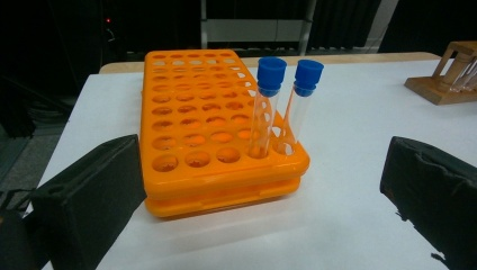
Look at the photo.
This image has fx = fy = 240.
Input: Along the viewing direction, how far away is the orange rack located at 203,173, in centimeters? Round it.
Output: About 17 cm.
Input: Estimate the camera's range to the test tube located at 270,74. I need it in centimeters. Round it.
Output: About 14 cm.
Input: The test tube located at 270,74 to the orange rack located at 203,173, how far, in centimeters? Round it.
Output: About 8 cm.
